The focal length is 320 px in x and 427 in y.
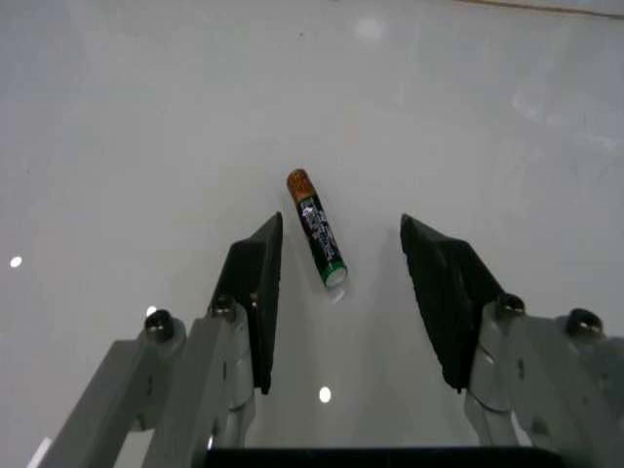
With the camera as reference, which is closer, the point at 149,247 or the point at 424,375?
the point at 424,375

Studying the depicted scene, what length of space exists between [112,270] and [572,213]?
18.8 centimetres

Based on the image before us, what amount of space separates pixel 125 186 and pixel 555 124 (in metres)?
0.21

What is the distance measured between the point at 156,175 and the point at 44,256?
0.05 meters

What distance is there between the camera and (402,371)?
0.10 meters

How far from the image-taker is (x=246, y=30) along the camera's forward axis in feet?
0.68

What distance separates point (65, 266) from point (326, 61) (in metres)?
0.15

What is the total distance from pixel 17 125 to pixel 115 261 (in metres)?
0.10

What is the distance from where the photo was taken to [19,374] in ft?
0.35

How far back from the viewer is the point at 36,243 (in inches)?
5.25

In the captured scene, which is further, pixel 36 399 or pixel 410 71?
pixel 410 71

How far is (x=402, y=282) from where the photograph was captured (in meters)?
0.12

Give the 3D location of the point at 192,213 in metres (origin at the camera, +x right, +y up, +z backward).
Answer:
(-0.049, 0.006, -0.138)

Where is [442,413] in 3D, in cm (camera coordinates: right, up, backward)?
(4.4, -4.4, -10.0)

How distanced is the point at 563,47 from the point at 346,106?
0.14 metres

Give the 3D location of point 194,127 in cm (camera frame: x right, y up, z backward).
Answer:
(-5.8, 4.1, -16.4)

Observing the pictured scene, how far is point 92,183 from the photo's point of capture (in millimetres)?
148

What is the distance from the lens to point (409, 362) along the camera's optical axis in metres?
0.10

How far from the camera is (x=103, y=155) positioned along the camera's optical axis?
0.16 m

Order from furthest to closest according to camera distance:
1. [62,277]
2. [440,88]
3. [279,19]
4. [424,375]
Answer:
[279,19]
[440,88]
[62,277]
[424,375]

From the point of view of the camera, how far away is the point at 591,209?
0.13m

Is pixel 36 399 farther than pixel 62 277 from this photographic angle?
No

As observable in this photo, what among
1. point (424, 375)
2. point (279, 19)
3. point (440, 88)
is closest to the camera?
point (424, 375)
